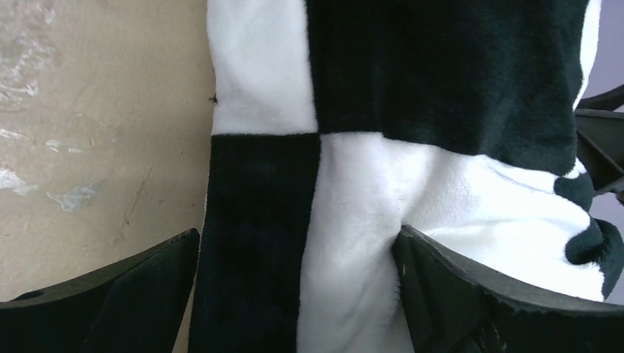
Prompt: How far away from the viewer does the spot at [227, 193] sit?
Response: 6.3 inches

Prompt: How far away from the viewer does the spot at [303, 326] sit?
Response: 6.1 inches

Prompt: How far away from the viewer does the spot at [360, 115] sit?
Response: 6.0 inches

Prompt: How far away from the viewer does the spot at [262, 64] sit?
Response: 6.1 inches

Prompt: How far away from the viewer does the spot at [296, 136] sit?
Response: 6.3 inches

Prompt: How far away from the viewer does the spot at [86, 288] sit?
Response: 3.1 inches

